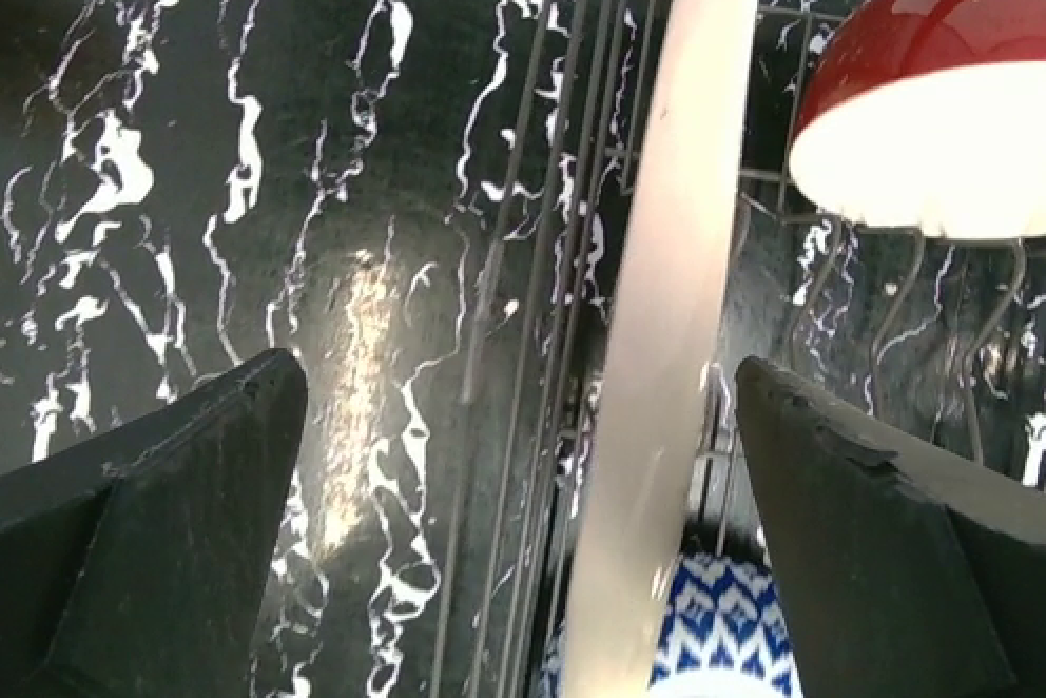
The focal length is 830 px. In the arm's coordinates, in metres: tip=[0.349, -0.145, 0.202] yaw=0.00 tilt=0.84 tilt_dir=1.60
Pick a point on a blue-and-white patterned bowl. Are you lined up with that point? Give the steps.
Blue-and-white patterned bowl: at (726, 621)
Going straight down, the gripper lands at: (538, 308)
Error right in the image ≈ 0.068 m
Error up in the image ≈ -0.104 m
Image right, in the arm's axes = (cos(yaw), sin(yaw)) = (cos(0.00), sin(0.00)) = (1.000, 0.000)
Image up, in the arm's axes = (-sin(yaw), cos(yaw)) = (0.000, 1.000)
Move = error right × image right + error up × image up = 0.068 × (1.000, 0.000) + (-0.104) × (0.000, 1.000) = (0.068, -0.104) m
Target = tip + move = (0.349, -0.145) + (0.068, -0.104) = (0.417, -0.249) m
Distance to move = √(0.068² + (-0.104)²) = 0.124 m
Lined up (within 0.02 m)? 0.124 ≥ 0.02, so no
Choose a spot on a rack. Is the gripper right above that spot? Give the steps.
Rack: at (1011, 353)
Going straight down, the gripper lands at: (538, 308)
Error right in the image ≈ 0.193 m
Error up in the image ≈ -0.015 m
Image right, in the arm's axes = (cos(yaw), sin(yaw)) = (cos(0.00), sin(0.00)) = (1.000, 0.000)
Image up, in the arm's axes = (-sin(yaw), cos(yaw)) = (0.000, 1.000)
Move = error right × image right + error up × image up = 0.193 × (1.000, 0.000) + (-0.015) × (0.000, 1.000) = (0.193, -0.015) m
Target = tip + move = (0.349, -0.145) + (0.193, -0.015) = (0.542, -0.160) m
Distance to move = √(0.193² + (-0.015)²) = 0.194 m
Lined up (within 0.02 m)? 0.194 ≥ 0.02, so no
